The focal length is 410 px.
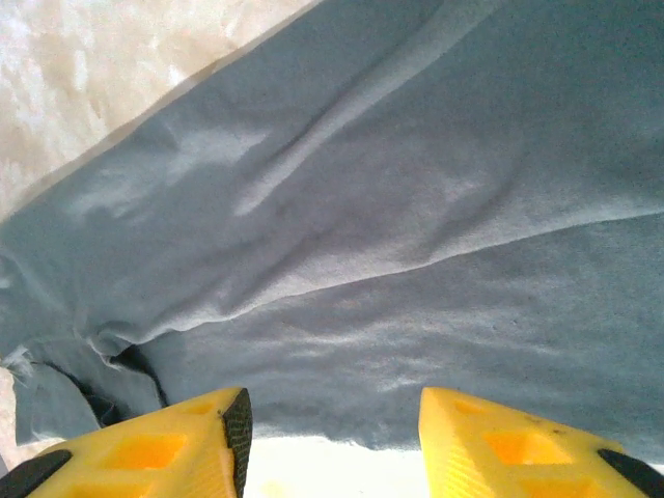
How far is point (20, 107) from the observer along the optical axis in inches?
11.95

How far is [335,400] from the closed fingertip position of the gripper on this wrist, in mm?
157

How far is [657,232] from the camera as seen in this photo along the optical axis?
143mm

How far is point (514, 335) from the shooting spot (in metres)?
0.178

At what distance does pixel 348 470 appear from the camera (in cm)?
25.5

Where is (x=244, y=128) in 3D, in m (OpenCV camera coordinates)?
(-0.046, -0.065, 0.213)

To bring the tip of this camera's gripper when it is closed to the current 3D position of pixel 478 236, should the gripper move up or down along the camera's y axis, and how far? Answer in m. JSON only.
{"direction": "up", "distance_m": 0.043}

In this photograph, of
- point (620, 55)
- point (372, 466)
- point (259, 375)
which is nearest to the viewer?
point (620, 55)

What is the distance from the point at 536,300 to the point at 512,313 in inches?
0.47

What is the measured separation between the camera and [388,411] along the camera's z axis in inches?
8.84

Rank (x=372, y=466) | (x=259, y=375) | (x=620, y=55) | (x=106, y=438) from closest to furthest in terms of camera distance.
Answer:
(x=106, y=438), (x=620, y=55), (x=372, y=466), (x=259, y=375)

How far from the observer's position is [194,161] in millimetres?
236

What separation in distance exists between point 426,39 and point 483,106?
1.36 inches

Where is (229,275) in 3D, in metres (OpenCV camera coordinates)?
(-0.063, 0.013, 0.251)

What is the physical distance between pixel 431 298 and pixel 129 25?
22.4 centimetres

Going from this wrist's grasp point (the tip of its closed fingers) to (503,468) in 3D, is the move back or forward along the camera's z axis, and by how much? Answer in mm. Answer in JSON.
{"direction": "back", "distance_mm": 34}

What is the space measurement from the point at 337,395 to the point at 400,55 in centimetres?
18.2

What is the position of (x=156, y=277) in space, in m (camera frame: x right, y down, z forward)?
(-0.124, 0.017, 0.287)

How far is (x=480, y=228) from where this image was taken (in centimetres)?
17.1

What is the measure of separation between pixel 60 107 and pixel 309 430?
10.91 inches

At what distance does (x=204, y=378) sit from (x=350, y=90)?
0.736 feet

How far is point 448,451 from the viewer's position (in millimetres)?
73

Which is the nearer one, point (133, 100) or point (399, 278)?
point (399, 278)

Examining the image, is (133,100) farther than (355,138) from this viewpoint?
Yes

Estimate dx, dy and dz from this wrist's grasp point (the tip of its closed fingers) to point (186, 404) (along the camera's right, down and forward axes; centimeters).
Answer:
(-3.0, -0.5, -1.1)

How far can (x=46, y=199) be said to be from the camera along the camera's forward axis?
326 millimetres

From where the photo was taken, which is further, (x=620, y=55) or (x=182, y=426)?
(x=620, y=55)
